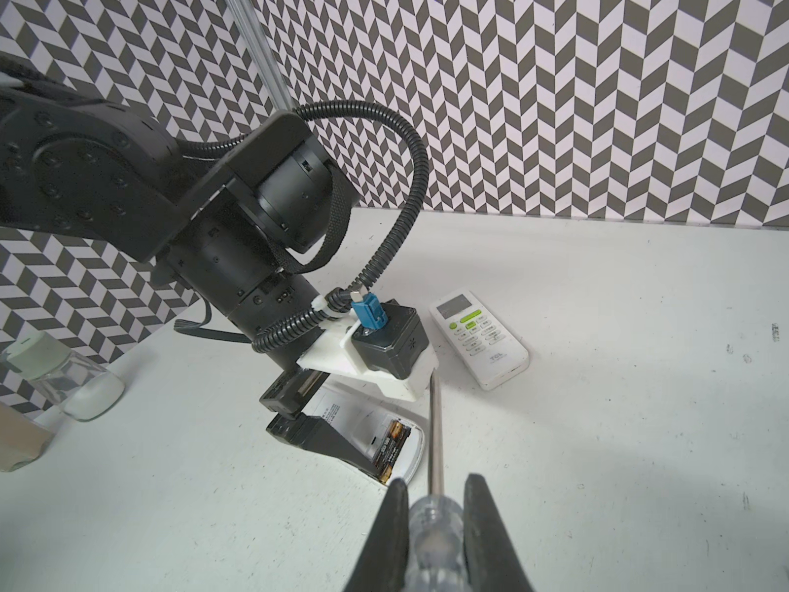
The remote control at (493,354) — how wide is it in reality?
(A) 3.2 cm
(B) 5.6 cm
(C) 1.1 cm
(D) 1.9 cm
(B) 5.6 cm

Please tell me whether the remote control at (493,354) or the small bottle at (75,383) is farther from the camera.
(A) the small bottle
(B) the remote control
(A) the small bottle

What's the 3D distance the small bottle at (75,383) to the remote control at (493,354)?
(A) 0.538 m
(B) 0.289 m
(A) 0.538 m

